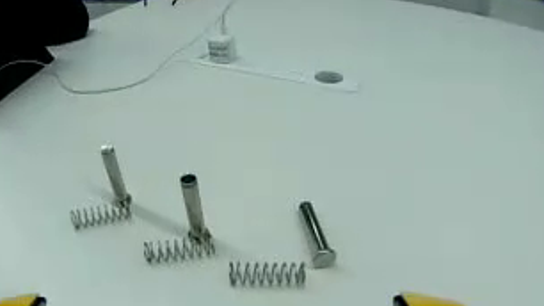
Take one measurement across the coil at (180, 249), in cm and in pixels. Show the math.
True size ≈ 5.2 cm
Edge pixels: (144, 253), (213, 247)
Size in the image = √((213 - 144)² + (253 - 247)²) = 69 px
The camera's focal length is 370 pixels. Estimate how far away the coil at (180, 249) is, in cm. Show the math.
Depth = focal length · true size / size in the image = 370 · 5.2 / 69 = 27.9 cm
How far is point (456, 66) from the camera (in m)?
0.52
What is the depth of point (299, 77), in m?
0.51
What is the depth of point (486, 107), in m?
0.40
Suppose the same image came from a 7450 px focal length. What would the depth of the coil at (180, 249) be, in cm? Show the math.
Depth = focal length · true size / size in the image = 7450 · 5.2 / 69 = 561.4 cm
